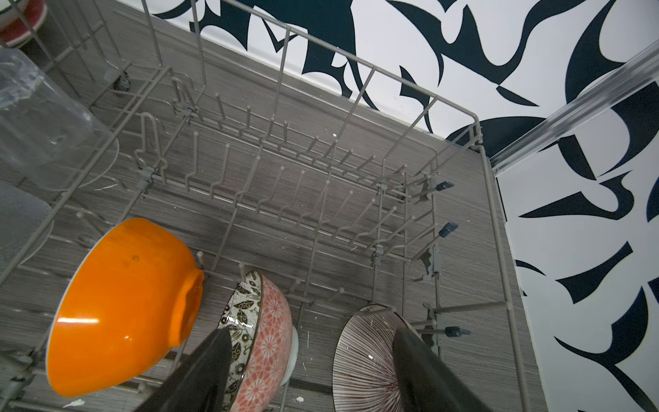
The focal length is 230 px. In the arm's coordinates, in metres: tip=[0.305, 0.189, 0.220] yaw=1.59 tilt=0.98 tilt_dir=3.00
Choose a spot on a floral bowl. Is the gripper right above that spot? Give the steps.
Floral bowl: at (263, 332)
Spot straight below the gripper: (288, 341)
Gap right in the image: about -0.021 m
Gap up in the image: about 0.004 m
Image right, in the arm's axes = (cos(yaw), sin(yaw)) = (cos(1.59), sin(1.59)) = (-0.019, 1.000)
Image up, in the arm's axes = (-sin(yaw), cos(yaw)) = (-1.000, -0.019)
Move = gap right * image right + gap up * image up = -0.021 * (-0.019, 1.000) + 0.004 * (-1.000, -0.019) = (-0.004, -0.021) m
Target = tip + move = (0.305, 0.189) + (-0.004, -0.021) = (0.301, 0.168) m
Distance to move = sqrt((-0.004)^2 + (-0.021)^2) = 0.021 m
Lined up (within 0.02 m)? 0.021 >= 0.02, so no
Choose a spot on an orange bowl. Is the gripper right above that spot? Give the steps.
Orange bowl: at (120, 306)
Spot straight below the gripper: (288, 341)
Gap right in the image: about -0.107 m
Gap up in the image: about 0.016 m
Image right, in the arm's axes = (cos(yaw), sin(yaw)) = (cos(1.59), sin(1.59)) = (-0.019, 1.000)
Image up, in the arm's axes = (-sin(yaw), cos(yaw)) = (-1.000, -0.019)
Move = gap right * image right + gap up * image up = -0.107 * (-0.019, 1.000) + 0.016 * (-1.000, -0.019) = (-0.014, -0.107) m
Target = tip + move = (0.305, 0.189) + (-0.014, -0.107) = (0.291, 0.082) m
Distance to move = sqrt((-0.014)^2 + (-0.107)^2) = 0.108 m
Lined up (within 0.02 m)? 0.108 >= 0.02, so no
